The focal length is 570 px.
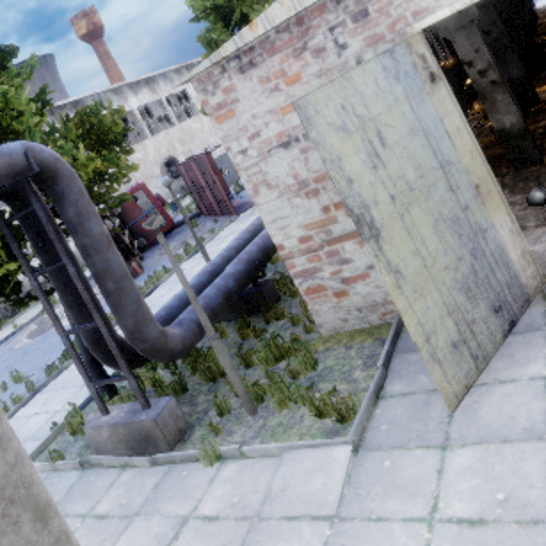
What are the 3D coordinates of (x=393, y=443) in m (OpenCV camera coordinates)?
(1.28, 1.84, 7.23)

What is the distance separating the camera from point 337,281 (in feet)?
32.6

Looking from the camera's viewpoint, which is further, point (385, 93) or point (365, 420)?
point (365, 420)

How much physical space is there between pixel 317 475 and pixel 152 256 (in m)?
20.1

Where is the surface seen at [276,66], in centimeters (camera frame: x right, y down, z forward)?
(6, -321, 855)

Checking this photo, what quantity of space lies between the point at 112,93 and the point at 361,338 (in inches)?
1379

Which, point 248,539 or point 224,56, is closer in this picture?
point 248,539

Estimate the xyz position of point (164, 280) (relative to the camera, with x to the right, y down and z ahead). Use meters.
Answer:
(-3.90, 0.18, 20.16)

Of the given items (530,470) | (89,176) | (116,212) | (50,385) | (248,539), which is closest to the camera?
(530,470)

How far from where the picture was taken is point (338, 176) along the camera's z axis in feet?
20.7

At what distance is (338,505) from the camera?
6701 millimetres

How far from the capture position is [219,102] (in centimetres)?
917

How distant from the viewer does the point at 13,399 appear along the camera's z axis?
47.8 ft

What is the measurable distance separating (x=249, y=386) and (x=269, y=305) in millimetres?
3184

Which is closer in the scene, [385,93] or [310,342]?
[385,93]

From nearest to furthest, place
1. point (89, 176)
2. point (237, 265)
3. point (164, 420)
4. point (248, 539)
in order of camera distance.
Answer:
point (248, 539)
point (164, 420)
point (89, 176)
point (237, 265)

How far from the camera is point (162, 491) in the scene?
833 cm

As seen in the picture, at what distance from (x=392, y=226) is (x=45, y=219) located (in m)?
5.14

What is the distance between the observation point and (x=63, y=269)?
955 cm

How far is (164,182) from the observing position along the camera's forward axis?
15.0 meters

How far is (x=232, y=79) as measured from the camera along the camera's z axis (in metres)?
8.90

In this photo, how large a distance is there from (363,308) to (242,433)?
285cm

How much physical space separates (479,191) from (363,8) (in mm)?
2912
